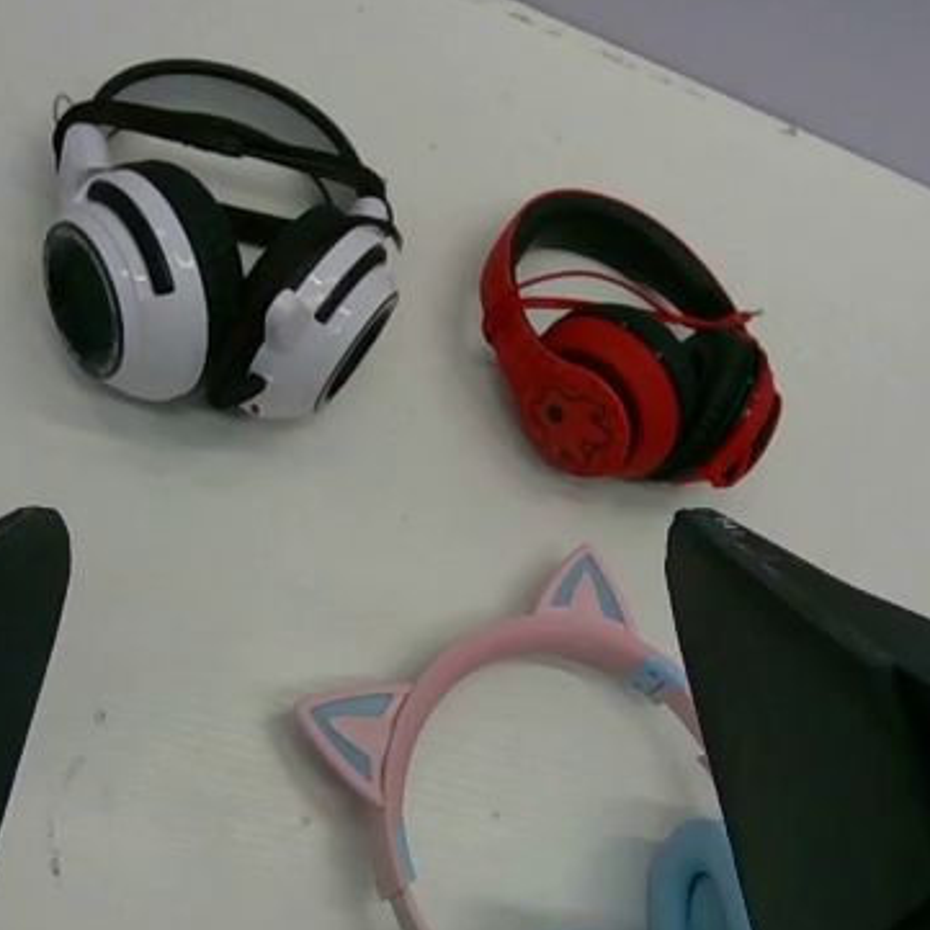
| width (the red-and-black headphones at (616, 398)) | 0.17 metres |
| the black-and-white headphones at (158, 315) real width | 0.14 metres |
| range to the black-and-white headphones at (158, 315) | 0.39 metres |
| 3D dist the red-and-black headphones at (616, 398) to the cat-ear headphones at (349, 727) | 0.19 metres |
